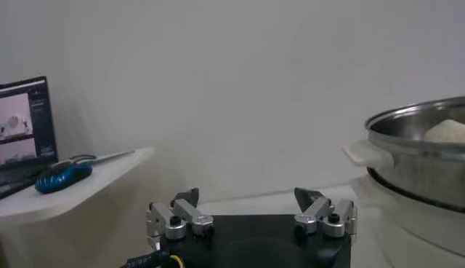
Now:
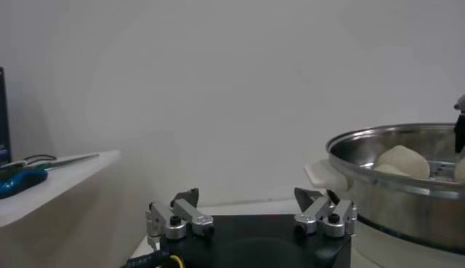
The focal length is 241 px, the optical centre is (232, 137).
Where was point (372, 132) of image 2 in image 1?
[415, 108]
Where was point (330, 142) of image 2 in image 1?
[368, 121]
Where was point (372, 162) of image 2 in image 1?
[418, 139]
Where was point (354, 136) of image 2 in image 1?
[395, 114]
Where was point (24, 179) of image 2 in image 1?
[73, 174]
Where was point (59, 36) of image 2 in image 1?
[93, 42]
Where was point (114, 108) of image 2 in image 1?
[145, 106]
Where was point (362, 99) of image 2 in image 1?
[399, 77]
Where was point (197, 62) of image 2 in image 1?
[222, 54]
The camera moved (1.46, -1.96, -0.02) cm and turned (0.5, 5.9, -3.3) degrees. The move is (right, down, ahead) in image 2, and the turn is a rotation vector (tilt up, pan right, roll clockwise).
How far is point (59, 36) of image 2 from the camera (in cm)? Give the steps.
In image 1: (93, 42)
Lens distortion: small
Without the rotation = (93, 42) rotated by (-0.5, -5.9, 3.3) degrees = (65, 29)
Parallax in y = 29 − 36 = -7 px, too small to triangulate
Depth by eye ≈ 67.3 cm
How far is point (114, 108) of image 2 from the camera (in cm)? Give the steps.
In image 1: (145, 106)
Lens distortion: small
Without the rotation = (145, 106) rotated by (-0.5, -5.9, 3.3) degrees = (118, 101)
Parallax in y = 101 − 108 = -7 px, too small to triangulate
Depth by eye ≈ 69.5 cm
